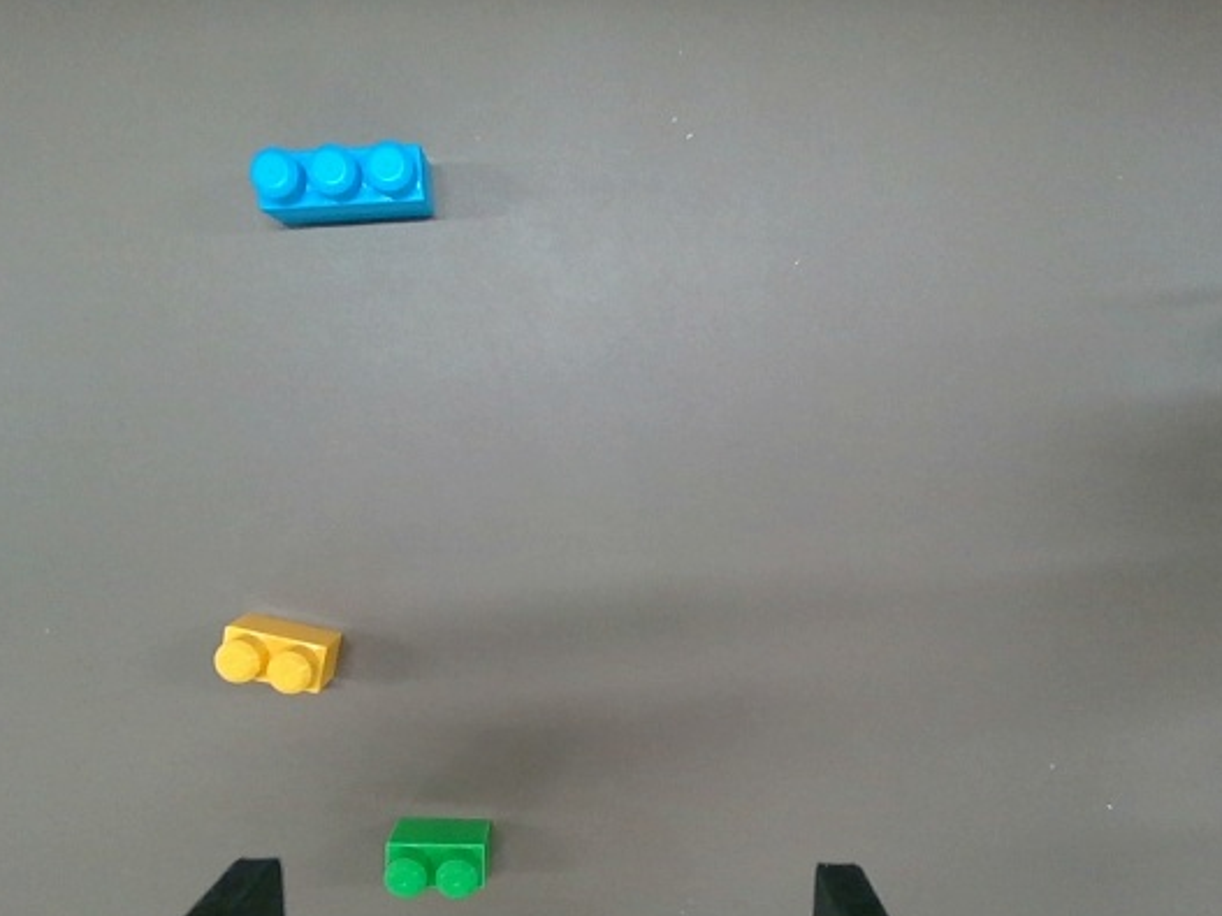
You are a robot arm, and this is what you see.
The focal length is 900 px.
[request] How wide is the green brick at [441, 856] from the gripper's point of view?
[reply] 6.4 cm
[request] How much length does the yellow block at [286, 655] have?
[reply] 6.7 cm
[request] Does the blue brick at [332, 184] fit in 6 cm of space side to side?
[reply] yes
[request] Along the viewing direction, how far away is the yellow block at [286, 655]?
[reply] 53.7 cm
